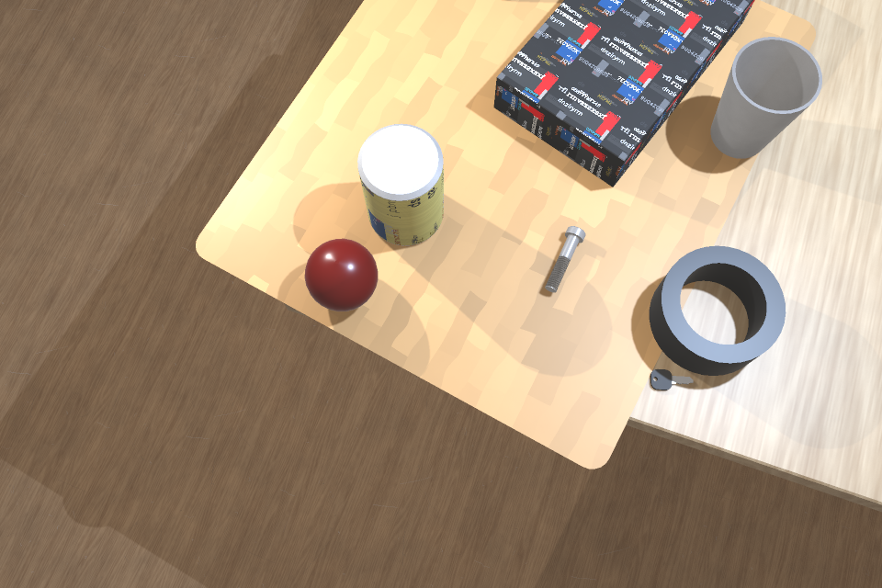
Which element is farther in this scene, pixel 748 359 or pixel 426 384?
pixel 426 384

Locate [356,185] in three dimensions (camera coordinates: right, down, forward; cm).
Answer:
(-8.4, -10.8, 83.3)

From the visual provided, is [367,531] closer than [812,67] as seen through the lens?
No

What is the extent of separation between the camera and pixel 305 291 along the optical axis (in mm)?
797

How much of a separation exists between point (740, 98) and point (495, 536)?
34.64 inches

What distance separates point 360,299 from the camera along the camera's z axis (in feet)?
2.461

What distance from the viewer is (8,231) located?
5.158 feet

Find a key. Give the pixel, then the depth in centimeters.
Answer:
(667, 379), 76.4 centimeters

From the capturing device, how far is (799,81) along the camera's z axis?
77.6 cm

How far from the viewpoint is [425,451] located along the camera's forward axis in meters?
1.435

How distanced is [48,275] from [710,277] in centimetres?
123.4

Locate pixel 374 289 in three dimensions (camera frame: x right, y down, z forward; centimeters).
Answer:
(-6.1, -0.4, 76.4)

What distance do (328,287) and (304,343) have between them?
2.563 ft

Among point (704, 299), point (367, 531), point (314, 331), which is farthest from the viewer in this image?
point (314, 331)

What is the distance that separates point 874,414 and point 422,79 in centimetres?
54.0

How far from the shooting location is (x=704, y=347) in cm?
72.7

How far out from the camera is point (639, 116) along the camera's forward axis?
2.595 ft

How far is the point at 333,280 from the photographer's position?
0.734m
